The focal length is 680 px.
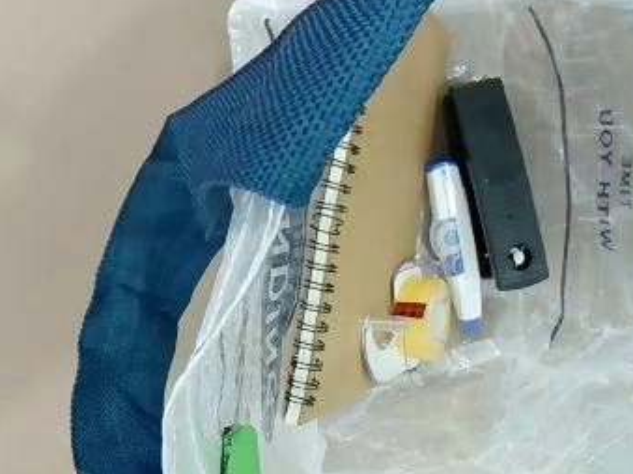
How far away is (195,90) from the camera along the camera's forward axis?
1.167 feet

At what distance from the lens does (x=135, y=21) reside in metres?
0.341

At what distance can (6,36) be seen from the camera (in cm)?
31.9

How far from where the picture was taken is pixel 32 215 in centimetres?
33.4

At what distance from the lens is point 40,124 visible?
330 mm

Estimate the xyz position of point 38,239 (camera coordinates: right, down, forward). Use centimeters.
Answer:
(-14.6, 0.1, 33.6)

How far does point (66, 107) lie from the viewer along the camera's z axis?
334mm

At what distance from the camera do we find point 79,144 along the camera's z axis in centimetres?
33.9

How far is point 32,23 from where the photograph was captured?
323 millimetres

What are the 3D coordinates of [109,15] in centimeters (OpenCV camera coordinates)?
(-10.8, -11.9, 33.6)

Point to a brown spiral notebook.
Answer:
(385, 208)

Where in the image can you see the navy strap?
[180,273]
